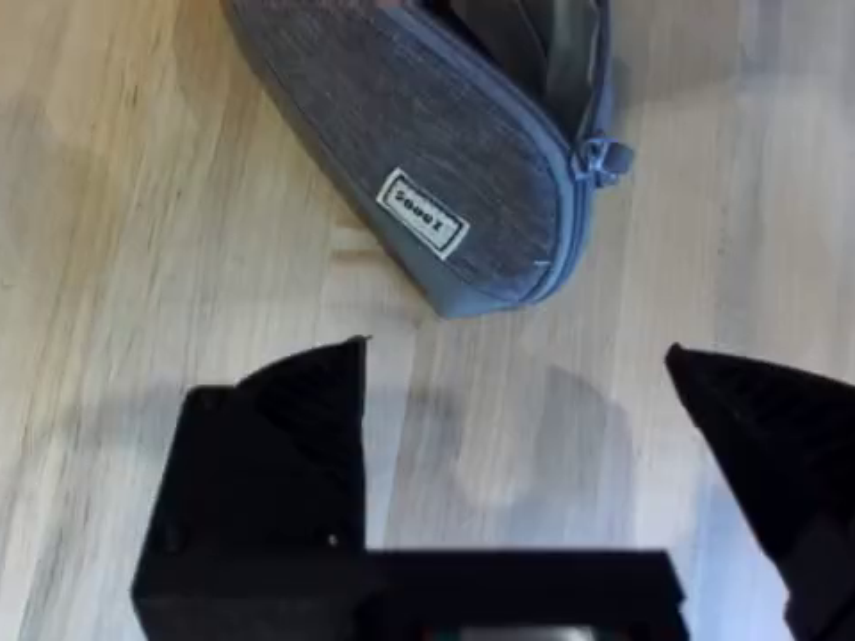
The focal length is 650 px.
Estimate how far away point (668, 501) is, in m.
0.291
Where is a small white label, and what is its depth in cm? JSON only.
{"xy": [417, 210], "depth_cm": 25.4}
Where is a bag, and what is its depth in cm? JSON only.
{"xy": [444, 97], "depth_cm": 21.8}
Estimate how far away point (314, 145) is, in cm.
28.6
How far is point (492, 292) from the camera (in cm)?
26.4
